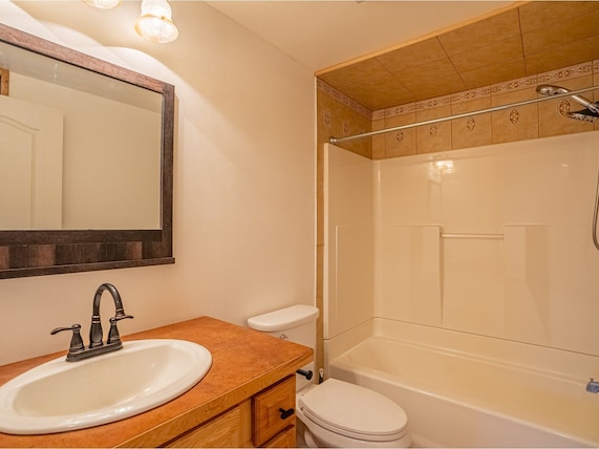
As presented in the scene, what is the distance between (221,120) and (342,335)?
1.62m

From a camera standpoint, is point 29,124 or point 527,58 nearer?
point 29,124

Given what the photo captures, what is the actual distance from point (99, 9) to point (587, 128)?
262 centimetres

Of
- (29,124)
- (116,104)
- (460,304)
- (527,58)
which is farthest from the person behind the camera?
(460,304)

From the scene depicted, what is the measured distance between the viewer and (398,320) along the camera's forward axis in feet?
8.72

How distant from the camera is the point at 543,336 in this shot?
7.03 feet

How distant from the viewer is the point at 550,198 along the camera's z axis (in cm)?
216

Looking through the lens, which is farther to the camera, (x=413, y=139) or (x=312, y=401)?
(x=413, y=139)

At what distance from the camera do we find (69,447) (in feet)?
1.93

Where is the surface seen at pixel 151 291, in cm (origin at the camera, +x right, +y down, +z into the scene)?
(-57, 26, 126)

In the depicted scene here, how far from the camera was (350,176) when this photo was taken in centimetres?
249

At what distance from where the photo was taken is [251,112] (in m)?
1.72

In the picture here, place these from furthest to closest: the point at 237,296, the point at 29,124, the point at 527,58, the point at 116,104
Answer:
1. the point at 527,58
2. the point at 237,296
3. the point at 116,104
4. the point at 29,124

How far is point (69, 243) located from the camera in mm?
1026

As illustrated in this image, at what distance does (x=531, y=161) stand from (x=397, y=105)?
1.05 meters

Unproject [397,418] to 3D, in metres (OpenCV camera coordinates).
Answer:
(0.43, 0.85, 1.49)

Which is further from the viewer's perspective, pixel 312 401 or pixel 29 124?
pixel 312 401

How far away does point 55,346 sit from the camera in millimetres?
1018

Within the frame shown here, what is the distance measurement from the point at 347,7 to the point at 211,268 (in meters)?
1.36

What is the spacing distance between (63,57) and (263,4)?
0.90 m

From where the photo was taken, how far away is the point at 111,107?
3.79 feet

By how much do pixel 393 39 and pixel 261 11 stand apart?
74 cm

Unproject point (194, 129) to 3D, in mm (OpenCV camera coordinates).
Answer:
(-458, -413, 1429)
